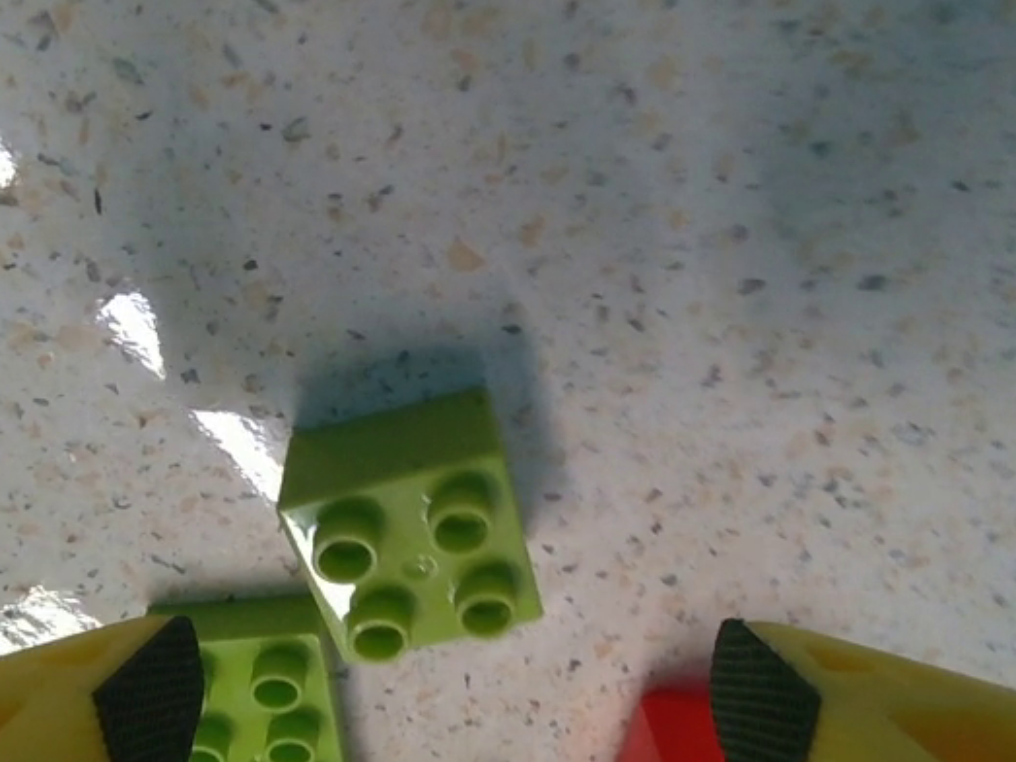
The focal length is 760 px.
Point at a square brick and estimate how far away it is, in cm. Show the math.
Pixel: (406, 547)
Edges: (374, 415), (431, 643)
Span in the image = √((431 - 374)² + (643 - 415)²) = 235 px
Real span ≈ 3.5 cm
Distance from the camera = focal length × real span / span in the image = 760 × 3.5 / 235 = 11.3 cm
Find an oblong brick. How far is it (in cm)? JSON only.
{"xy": [263, 733], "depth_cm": 13.4}
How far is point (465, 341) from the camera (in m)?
0.112
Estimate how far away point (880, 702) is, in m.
0.067
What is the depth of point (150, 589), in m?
0.131
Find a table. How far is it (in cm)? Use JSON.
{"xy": [696, 148], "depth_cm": 10.1}
